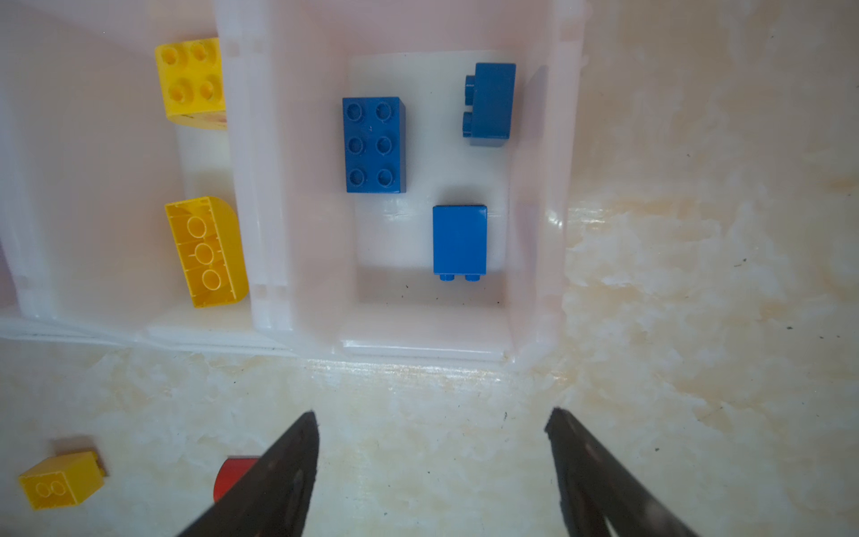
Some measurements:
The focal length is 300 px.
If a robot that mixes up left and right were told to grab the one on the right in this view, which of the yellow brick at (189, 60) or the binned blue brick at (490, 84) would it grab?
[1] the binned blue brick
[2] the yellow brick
[2] the yellow brick
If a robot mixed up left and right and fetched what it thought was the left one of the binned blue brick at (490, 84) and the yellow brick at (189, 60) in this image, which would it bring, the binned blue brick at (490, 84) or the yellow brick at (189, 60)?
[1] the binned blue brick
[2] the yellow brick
[1] the binned blue brick
